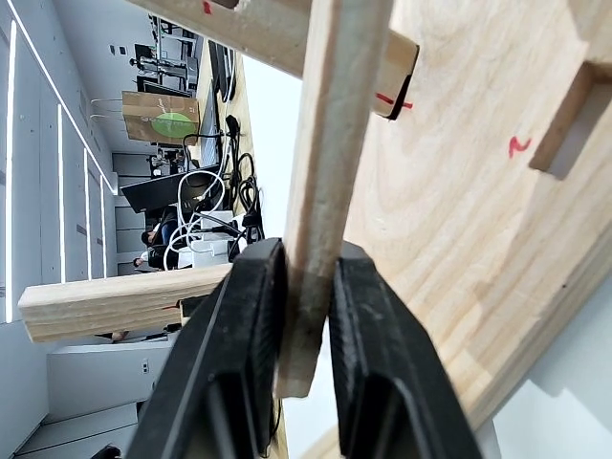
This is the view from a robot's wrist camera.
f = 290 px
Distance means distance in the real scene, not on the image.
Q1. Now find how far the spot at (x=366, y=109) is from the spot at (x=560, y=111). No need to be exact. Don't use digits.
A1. three inches

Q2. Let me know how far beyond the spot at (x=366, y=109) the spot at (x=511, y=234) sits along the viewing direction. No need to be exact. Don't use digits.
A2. two inches

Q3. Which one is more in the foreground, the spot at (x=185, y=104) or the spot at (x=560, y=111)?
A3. the spot at (x=560, y=111)

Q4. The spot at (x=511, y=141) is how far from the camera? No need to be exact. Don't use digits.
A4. four inches

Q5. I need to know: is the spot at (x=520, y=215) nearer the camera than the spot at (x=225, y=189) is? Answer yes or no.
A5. yes

